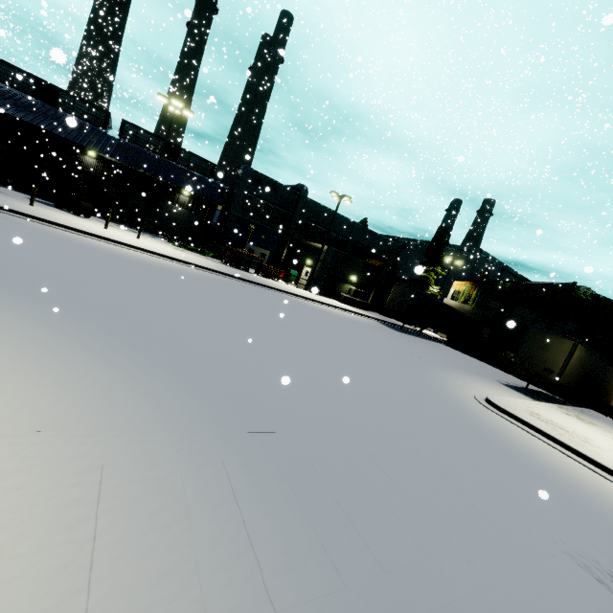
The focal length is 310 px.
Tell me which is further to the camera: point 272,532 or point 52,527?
point 272,532

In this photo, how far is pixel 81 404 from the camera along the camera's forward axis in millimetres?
4254

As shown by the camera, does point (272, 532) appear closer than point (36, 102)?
Yes

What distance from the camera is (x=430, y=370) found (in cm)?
1581

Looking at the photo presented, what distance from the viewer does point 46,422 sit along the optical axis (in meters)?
3.73

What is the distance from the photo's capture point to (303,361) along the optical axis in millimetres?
9648

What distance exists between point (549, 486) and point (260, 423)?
7.16 metres

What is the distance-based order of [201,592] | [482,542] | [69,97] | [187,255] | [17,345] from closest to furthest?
[201,592] < [482,542] < [17,345] < [187,255] < [69,97]

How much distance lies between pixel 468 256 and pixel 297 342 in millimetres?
55727

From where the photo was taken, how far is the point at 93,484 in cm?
318

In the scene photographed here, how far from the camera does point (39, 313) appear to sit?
6418mm

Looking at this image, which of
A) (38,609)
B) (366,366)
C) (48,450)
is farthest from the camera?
(366,366)

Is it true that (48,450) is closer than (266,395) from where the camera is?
Yes

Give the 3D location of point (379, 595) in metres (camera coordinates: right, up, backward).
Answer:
(0.75, -2.96, -3.14)

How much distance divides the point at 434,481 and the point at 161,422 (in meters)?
4.86

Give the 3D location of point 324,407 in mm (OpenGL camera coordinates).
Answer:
(402, -2294, -6957)

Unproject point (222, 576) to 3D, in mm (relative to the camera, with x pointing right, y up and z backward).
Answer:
(-759, -2441, -2775)

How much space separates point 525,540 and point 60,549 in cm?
626

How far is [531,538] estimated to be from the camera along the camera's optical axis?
5004 millimetres

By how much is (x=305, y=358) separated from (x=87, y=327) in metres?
5.91

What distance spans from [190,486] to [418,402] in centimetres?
800

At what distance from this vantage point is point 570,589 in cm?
420

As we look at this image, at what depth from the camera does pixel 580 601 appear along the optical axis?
4055 mm
